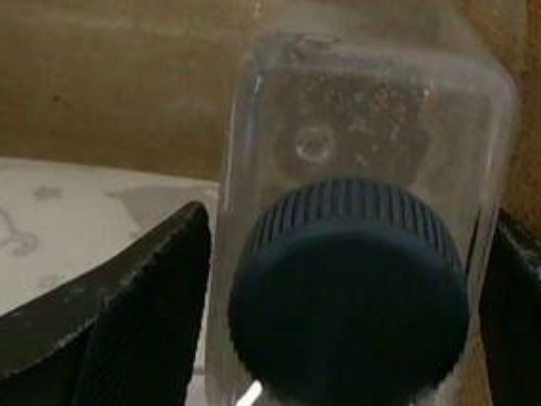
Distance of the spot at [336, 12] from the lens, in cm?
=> 14 cm.
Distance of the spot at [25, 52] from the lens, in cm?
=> 28 cm.
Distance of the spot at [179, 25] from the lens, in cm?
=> 27 cm.
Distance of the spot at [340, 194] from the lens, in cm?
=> 11 cm.
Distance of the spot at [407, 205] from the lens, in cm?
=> 11 cm.
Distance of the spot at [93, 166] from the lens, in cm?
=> 29 cm.
